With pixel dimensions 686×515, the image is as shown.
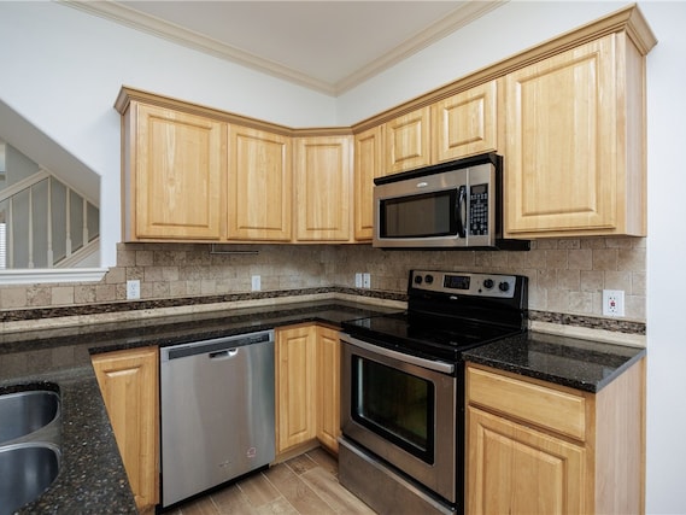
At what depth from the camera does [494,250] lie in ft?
6.33

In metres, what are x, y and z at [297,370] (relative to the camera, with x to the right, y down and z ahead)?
(-0.28, 0.70, 2.32)

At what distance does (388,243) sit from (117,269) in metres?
1.62

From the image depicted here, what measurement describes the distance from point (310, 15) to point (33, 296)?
7.26 ft

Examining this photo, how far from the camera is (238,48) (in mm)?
2630

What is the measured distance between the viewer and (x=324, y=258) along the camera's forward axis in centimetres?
325

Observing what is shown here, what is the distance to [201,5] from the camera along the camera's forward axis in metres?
2.17

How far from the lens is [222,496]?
2051 mm

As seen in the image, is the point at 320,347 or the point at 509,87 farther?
the point at 320,347

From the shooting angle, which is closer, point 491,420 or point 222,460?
point 491,420

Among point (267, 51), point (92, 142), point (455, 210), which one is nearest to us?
point (455, 210)

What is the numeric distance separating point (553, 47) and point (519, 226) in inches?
29.4

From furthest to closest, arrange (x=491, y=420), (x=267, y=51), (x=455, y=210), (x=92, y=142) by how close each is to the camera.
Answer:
(x=267, y=51), (x=92, y=142), (x=455, y=210), (x=491, y=420)

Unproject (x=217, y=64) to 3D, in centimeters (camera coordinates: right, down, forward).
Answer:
(-88, -135, 263)

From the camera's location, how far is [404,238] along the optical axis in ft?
6.99

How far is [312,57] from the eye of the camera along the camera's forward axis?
2.75 metres

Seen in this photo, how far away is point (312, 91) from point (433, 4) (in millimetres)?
1249

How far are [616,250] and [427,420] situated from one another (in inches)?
45.0

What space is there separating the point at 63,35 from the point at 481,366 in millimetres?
2755

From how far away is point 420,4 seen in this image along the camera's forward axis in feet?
7.17

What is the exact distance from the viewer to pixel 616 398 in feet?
4.49

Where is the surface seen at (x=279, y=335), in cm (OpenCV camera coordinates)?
(-38, 47, 225)

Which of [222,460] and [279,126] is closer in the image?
[222,460]
